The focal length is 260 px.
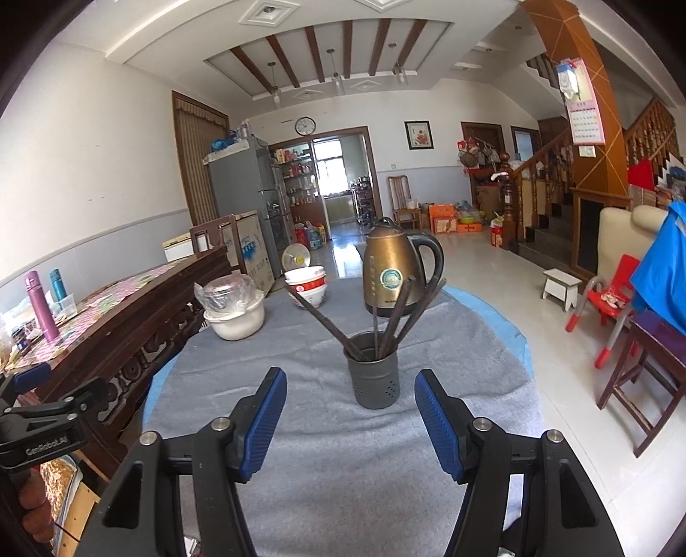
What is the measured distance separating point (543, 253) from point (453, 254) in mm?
1106

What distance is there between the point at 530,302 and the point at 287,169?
14.016ft

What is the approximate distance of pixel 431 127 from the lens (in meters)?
3.880

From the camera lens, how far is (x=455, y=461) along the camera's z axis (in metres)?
0.070

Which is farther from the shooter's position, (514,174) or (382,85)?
(382,85)

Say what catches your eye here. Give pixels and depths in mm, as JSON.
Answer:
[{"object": "holder", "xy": [374, 370], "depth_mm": 352}]

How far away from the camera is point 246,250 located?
2193 millimetres

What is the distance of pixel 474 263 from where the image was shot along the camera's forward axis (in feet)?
8.417

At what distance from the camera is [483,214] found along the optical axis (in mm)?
4044

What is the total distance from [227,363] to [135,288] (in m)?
0.464

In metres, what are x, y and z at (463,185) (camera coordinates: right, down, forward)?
(2.221, -2.236, 4.319)

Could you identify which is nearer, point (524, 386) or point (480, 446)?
point (480, 446)

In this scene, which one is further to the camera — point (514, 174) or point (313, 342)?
point (514, 174)

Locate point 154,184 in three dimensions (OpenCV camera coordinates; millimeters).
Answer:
(-1667, -1031, 1666)

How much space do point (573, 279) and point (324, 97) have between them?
4.496 metres

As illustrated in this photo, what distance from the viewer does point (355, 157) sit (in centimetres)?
435.1

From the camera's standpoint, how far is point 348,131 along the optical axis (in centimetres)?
394.6

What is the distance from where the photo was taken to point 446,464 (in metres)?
0.075
